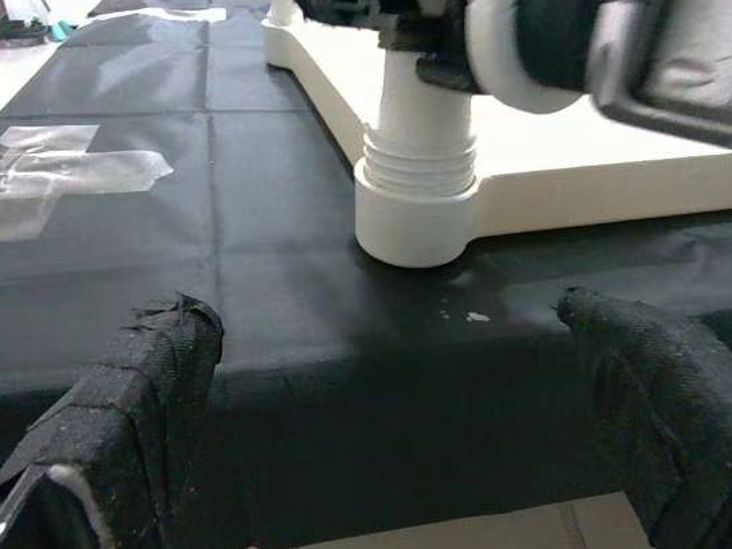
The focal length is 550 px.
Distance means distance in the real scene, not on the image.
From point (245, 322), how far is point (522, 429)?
116 millimetres

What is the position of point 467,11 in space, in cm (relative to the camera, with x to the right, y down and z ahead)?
(2.7, -7.0, 14.6)

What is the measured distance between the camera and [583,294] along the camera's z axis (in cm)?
10.2

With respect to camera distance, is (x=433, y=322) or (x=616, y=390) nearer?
(x=616, y=390)

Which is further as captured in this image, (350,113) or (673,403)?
(350,113)

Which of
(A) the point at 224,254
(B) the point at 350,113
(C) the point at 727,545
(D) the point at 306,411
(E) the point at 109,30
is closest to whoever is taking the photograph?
(C) the point at 727,545

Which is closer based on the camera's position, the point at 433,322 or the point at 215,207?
the point at 433,322

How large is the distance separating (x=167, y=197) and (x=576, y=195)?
0.689ft

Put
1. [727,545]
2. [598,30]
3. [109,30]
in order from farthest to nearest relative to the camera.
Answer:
1. [109,30]
2. [598,30]
3. [727,545]

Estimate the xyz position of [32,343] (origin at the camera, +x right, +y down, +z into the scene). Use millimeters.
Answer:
(-121, 25, 197)

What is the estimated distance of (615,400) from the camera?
0.086 metres

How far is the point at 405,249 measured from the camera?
23.9 cm

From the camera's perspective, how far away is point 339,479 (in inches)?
8.26

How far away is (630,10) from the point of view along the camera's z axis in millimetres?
109

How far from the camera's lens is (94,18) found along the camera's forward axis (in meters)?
0.638

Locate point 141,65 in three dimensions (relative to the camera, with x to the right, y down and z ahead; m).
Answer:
(-0.202, -0.189, 0.491)

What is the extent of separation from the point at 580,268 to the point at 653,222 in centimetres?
7.0

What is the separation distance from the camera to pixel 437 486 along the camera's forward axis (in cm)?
22.1

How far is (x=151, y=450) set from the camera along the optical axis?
0.071m

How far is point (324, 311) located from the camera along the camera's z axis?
220 millimetres

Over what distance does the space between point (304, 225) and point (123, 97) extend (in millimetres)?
243

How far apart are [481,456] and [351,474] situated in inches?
2.04

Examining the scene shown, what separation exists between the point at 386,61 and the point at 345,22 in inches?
1.23
